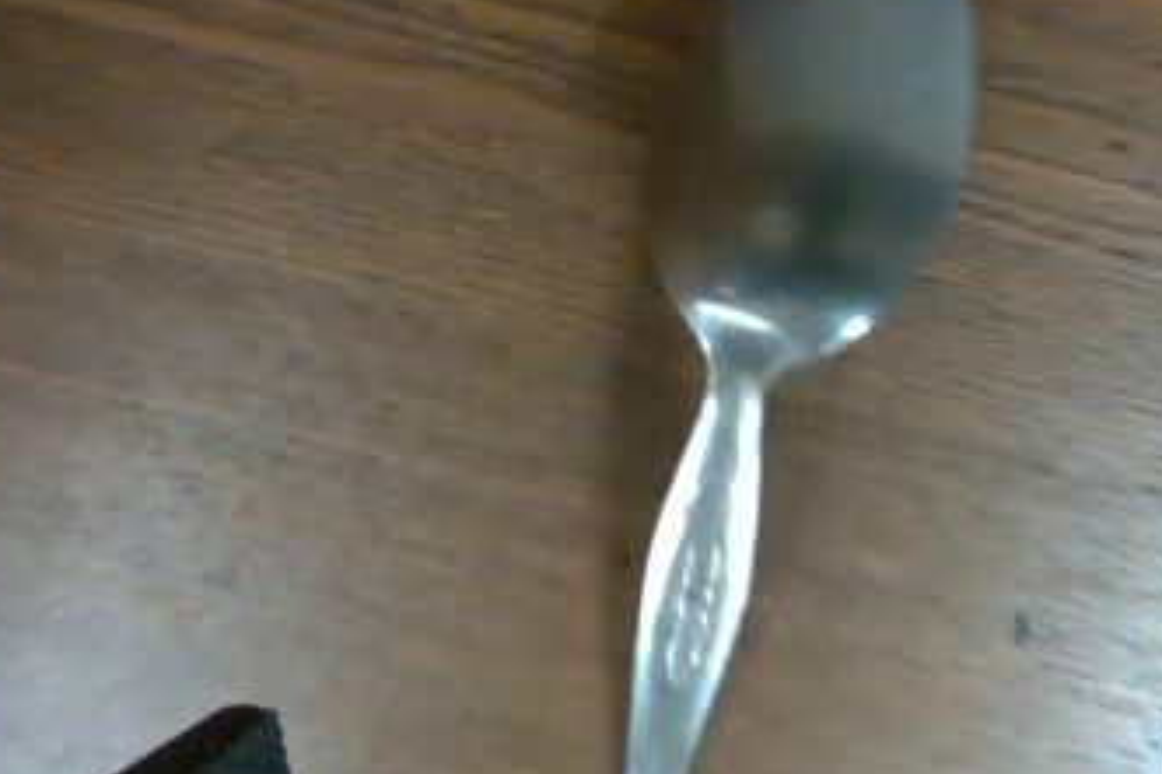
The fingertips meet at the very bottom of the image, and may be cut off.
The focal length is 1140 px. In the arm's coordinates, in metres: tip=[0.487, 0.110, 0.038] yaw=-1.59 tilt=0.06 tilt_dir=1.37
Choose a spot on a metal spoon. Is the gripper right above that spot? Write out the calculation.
Metal spoon: at (817, 180)
Spot straight below the gripper: (748, 534)
Offset right in the picture ≈ 0.006 m
Offset up in the picture ≈ 0.042 m
Picture right, in the arm's axes = (cos(yaw), sin(yaw)) = (cos(-1.59), sin(-1.59)) = (-0.019, -1.000)
Picture up, in the arm's axes = (-sin(yaw), cos(yaw)) = (1.000, -0.019)
Move = offset right × picture right + offset up × picture up = 0.006 × (-0.019, -1.000) + 0.042 × (1.000, -0.019) = (0.042, -0.007) m
Goal = tip + move = (0.487, 0.110) + (0.042, -0.007) = (0.529, 0.103) m
Length of the move = √(0.042² + (-0.007)²) = 0.043 m
Lined up (within 0.02 m)? 0.043 ≥ 0.02, so no
